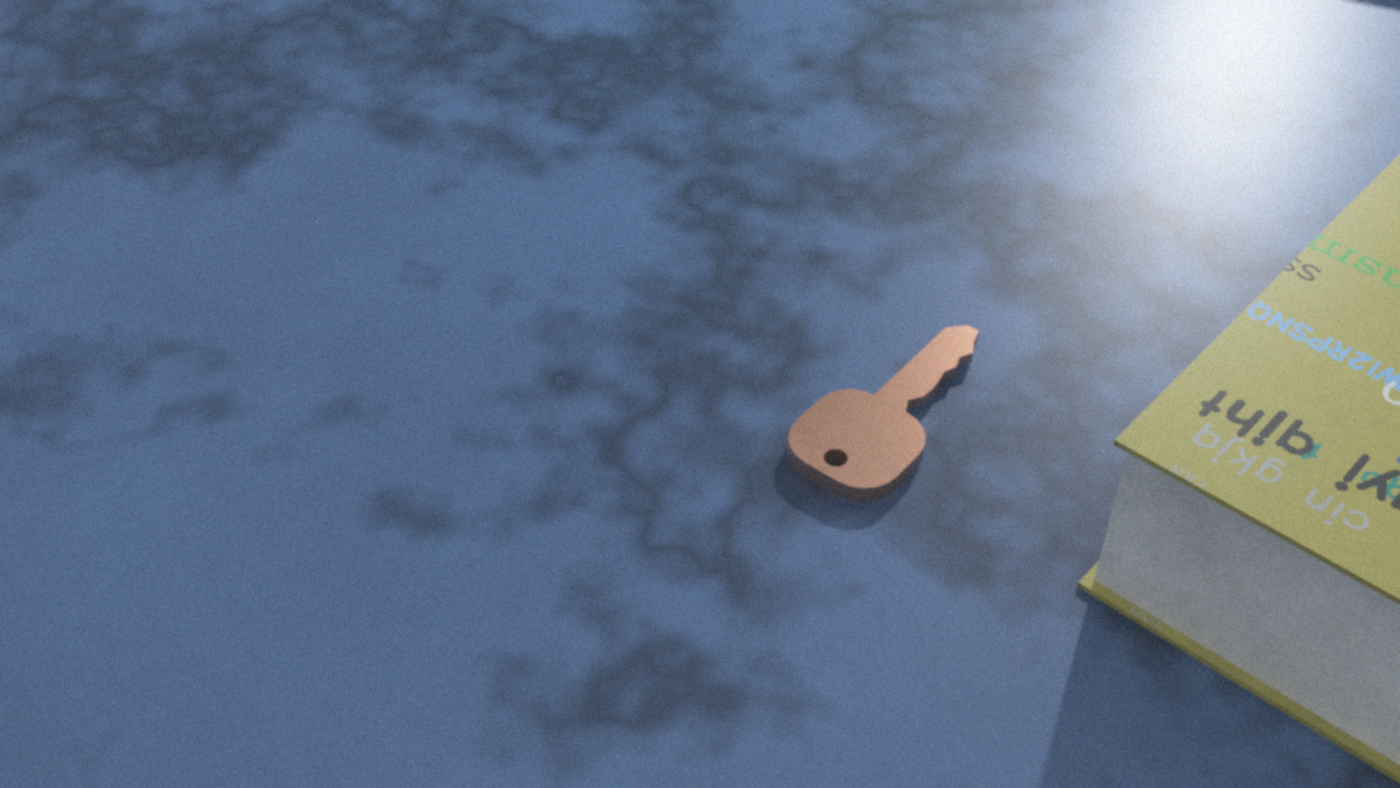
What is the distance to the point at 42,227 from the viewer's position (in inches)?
12.92

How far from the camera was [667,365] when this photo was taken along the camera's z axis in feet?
0.994

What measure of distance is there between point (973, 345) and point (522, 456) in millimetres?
81

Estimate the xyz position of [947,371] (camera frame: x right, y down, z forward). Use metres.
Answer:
(0.042, -0.004, 0.299)

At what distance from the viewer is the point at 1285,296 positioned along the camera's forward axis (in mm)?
269

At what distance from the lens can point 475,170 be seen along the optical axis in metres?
0.342

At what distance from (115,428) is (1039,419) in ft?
0.507

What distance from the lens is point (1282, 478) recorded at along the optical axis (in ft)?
0.791

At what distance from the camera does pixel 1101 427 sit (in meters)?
0.293

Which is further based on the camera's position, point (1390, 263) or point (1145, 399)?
point (1145, 399)

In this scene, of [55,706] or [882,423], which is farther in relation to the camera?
[882,423]

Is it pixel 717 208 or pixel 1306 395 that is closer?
pixel 1306 395

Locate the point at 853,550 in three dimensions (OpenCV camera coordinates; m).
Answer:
(0.024, 0.024, 0.274)

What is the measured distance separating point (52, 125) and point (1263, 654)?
25.1 centimetres

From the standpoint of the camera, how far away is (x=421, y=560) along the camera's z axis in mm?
271

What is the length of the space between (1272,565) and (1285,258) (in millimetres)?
102

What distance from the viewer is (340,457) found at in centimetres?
28.7
